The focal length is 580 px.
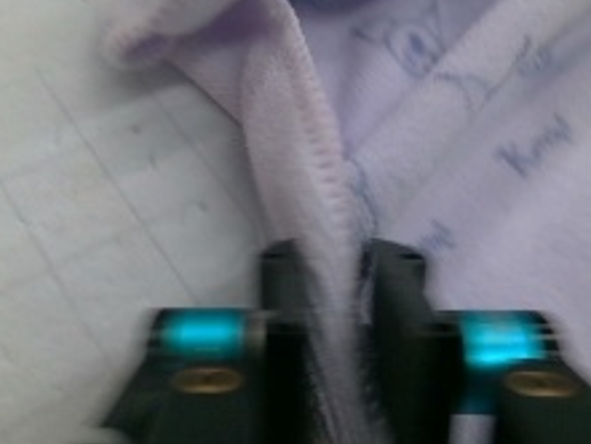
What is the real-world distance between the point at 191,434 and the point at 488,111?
11.6cm

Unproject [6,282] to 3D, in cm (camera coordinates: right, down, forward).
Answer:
(-5.4, 1.1, 10.6)

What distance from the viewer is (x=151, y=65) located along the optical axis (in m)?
0.138

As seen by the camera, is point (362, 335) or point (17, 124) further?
point (17, 124)

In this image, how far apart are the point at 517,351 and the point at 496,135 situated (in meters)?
0.082

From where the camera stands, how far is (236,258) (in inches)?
4.64

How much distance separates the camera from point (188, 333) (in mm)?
76

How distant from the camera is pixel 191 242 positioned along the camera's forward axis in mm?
119

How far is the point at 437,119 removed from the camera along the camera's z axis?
0.441 ft

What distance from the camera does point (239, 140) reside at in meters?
0.131

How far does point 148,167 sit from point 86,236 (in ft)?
0.071

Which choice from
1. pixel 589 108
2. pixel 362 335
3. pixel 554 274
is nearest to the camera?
pixel 362 335

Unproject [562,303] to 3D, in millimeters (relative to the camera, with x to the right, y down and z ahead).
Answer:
(52, 16, 113)

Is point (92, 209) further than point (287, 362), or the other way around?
point (92, 209)

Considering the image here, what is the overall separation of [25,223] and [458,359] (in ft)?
0.282

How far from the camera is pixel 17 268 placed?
0.354ft

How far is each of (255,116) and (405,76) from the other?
48mm

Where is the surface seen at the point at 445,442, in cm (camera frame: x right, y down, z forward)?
(2.0, 3.0, 7.6)

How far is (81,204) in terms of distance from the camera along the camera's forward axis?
11.9cm

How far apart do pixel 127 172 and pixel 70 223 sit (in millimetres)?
17

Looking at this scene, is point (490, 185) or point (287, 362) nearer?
point (287, 362)

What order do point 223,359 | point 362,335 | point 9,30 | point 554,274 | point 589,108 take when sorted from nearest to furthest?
point 223,359 → point 362,335 → point 554,274 → point 9,30 → point 589,108

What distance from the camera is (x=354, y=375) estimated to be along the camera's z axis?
0.298ft
